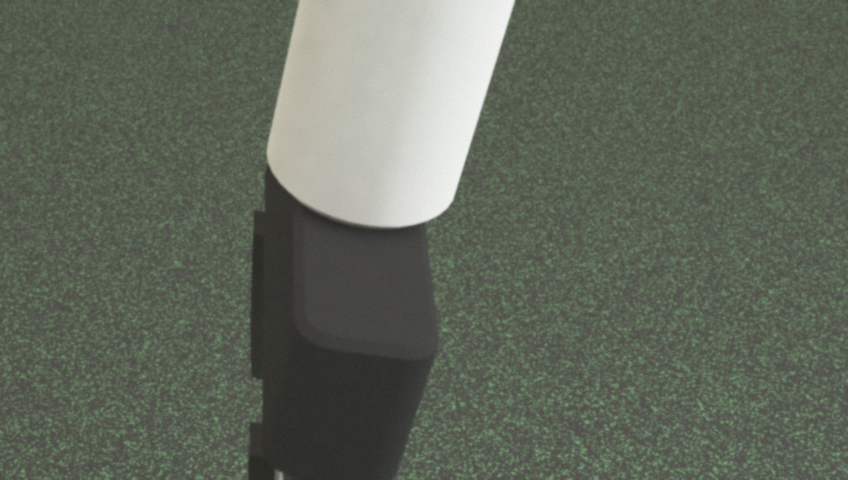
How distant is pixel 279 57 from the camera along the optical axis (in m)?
2.062

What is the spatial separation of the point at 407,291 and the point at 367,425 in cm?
2.9

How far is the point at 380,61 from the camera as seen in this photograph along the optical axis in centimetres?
31.8

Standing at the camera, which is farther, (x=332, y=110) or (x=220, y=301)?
(x=220, y=301)

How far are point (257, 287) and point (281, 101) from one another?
0.090 metres

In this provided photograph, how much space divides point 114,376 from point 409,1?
0.987 m

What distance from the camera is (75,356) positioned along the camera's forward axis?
1.287m

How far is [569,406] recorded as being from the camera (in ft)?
3.978

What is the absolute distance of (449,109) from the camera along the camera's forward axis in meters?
0.329

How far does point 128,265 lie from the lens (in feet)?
4.768

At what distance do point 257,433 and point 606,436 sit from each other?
840 mm

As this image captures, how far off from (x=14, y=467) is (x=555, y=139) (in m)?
0.820

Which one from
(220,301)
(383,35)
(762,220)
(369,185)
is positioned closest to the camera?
(383,35)

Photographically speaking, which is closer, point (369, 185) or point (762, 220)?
point (369, 185)

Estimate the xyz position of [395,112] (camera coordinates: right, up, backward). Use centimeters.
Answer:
(-0.6, 2.6, -32.5)

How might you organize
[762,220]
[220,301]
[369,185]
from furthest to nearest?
[762,220], [220,301], [369,185]

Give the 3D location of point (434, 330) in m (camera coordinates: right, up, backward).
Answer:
(0.002, -0.018, -0.325)

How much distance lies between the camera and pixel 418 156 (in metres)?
0.333

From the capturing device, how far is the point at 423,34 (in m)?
0.314

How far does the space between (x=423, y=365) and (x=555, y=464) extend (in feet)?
2.723

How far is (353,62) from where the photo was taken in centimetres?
32.0

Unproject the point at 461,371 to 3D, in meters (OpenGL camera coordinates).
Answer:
(0.029, -0.103, -1.264)
